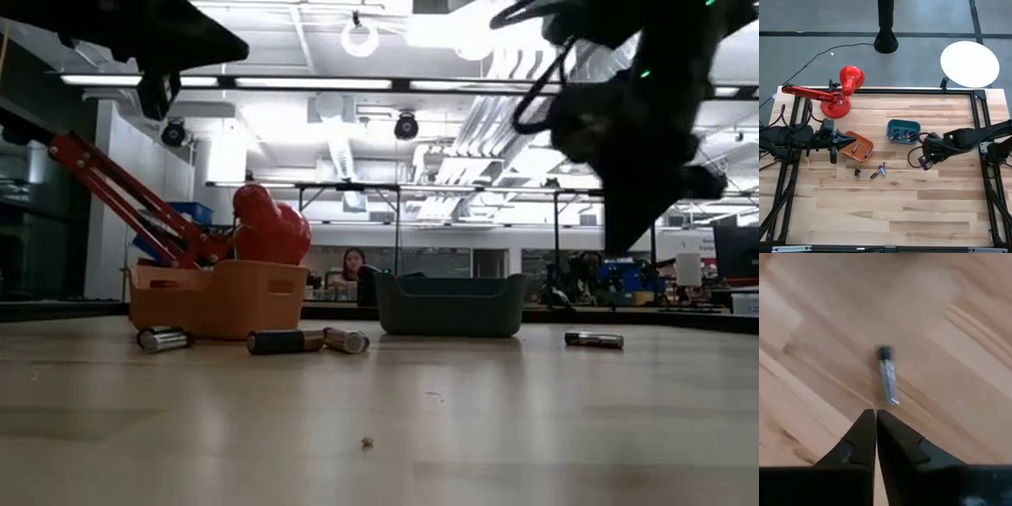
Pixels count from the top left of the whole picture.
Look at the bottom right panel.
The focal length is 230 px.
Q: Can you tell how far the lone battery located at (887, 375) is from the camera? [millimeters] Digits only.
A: 174
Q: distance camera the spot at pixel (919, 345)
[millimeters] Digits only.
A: 175
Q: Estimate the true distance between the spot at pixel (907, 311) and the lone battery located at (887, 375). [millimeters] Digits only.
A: 49
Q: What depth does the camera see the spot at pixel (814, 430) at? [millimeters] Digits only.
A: 188
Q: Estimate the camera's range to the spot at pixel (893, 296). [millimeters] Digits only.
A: 172
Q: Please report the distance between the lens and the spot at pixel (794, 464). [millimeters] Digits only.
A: 192
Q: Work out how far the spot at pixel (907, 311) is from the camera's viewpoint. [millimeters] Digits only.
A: 172
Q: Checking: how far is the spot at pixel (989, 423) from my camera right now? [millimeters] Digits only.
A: 178
